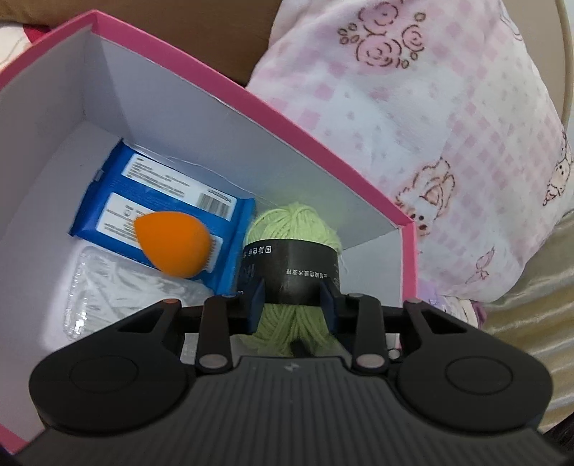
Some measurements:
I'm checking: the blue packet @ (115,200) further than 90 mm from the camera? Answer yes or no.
Yes
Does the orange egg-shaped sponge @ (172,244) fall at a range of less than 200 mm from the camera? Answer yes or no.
Yes
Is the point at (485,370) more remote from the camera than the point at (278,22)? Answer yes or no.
No
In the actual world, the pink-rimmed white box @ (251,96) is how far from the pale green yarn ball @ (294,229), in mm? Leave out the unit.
82
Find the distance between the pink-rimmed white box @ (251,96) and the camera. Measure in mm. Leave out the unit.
138
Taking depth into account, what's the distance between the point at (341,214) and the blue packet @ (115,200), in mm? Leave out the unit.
164
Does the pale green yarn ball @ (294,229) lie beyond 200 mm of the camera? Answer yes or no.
No
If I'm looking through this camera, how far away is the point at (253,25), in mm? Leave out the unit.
192
